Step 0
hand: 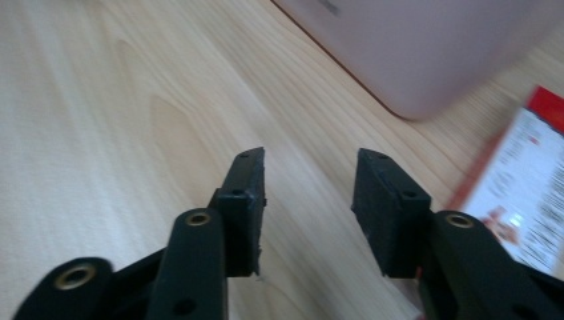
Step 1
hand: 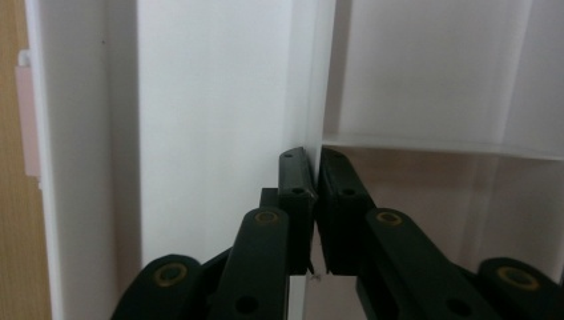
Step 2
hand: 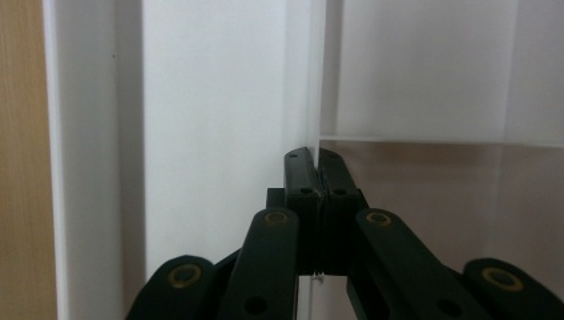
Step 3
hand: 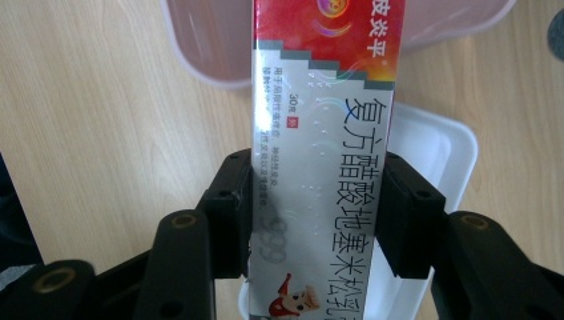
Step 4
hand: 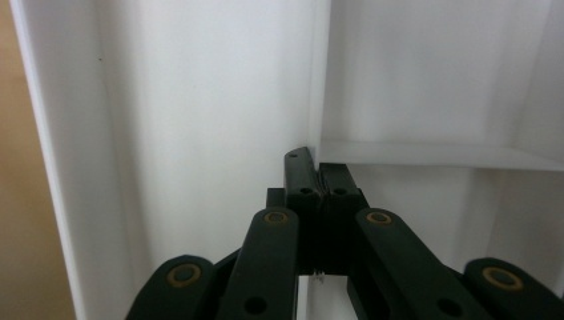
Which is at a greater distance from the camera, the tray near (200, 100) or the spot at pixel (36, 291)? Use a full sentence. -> Comparing the spot at pixel (36, 291) and the tray near (200, 100), the more distant object is the spot at pixel (36, 291).
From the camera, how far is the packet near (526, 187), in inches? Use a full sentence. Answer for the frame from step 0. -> From the lens, the packet near (526, 187) is about 5.7 in away.
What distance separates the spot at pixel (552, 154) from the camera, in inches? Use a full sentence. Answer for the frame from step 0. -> The picture puts the spot at pixel (552, 154) at a depth of 6.1 in.
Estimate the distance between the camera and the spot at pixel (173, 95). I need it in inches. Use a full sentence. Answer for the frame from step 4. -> Measured from the camera, the spot at pixel (173, 95) is 5.6 in away.
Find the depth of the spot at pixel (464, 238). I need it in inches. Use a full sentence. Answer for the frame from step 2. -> The distance between the lens and the spot at pixel (464, 238) is 7.7 in.
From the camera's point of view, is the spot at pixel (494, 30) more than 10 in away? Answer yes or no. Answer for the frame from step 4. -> No.
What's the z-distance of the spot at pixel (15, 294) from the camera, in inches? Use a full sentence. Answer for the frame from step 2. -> Looking through the camera, the spot at pixel (15, 294) is about 10.1 in away.
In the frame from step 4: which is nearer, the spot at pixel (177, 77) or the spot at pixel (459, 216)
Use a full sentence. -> Looking at the spot at pixel (177, 77) and the spot at pixel (459, 216), the camera sits closer to the spot at pixel (177, 77).
